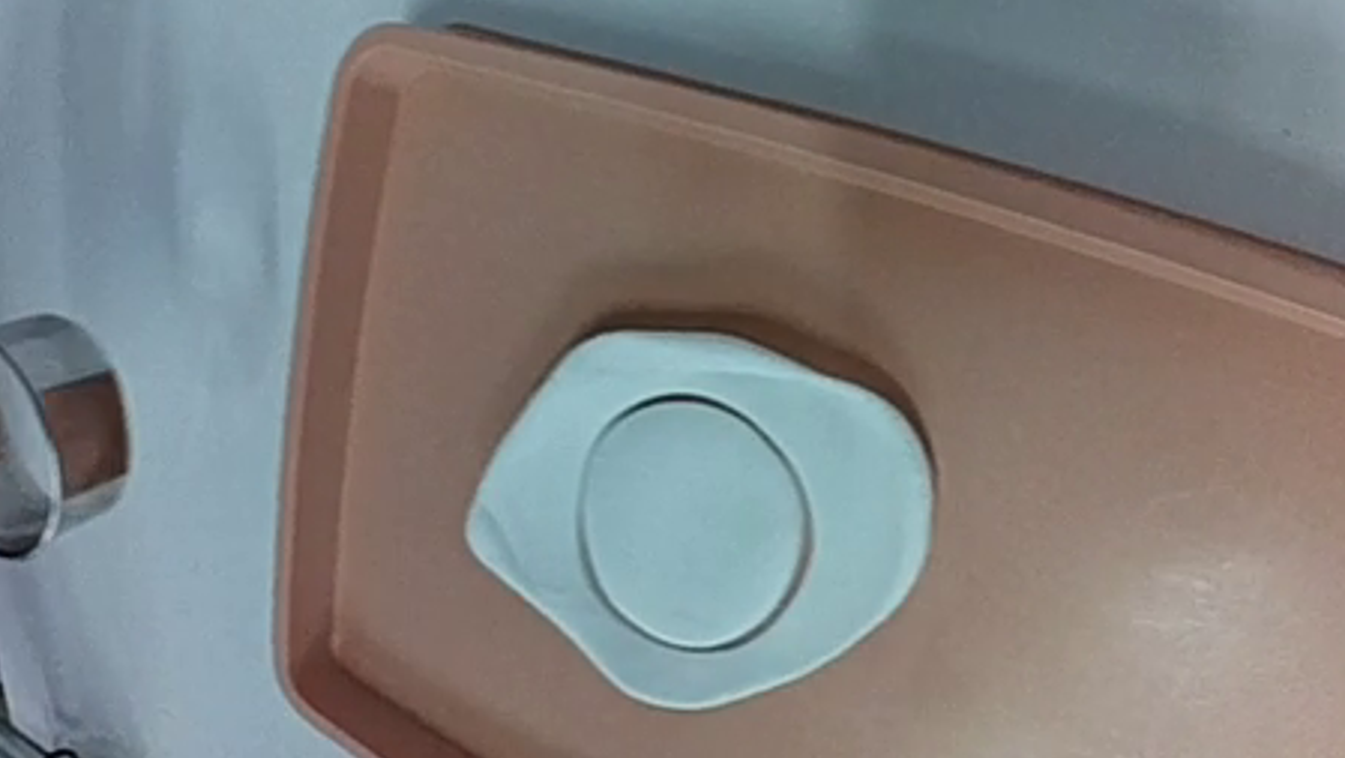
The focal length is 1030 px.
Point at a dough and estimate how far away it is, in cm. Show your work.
Position in the image: (870, 504)
Opposite edges: (545, 379), (868, 637)
Span in the image = √((868 − 545)² + (637 − 379)²) = 413 px
Physical span ≈ 10.5 cm
Depth = focal length × physical span ÷ span in the image = 1030 × 10.5 ÷ 413 = 26.2 cm
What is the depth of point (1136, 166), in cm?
23.1
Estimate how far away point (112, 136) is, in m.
0.363
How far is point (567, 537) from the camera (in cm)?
26.7
